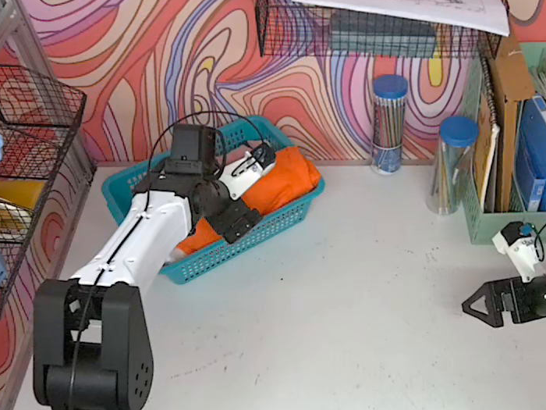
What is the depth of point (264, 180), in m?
0.887
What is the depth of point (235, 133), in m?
1.178
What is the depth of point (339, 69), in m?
1.102
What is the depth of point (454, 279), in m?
1.051
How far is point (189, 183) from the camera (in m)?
0.700
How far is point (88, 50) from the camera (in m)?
1.049
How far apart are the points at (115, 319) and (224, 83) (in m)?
0.697
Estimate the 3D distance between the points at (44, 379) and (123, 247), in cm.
14.2
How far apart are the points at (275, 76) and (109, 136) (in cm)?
38.8
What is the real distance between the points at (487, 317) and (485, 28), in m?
0.407
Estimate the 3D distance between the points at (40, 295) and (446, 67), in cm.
83.8
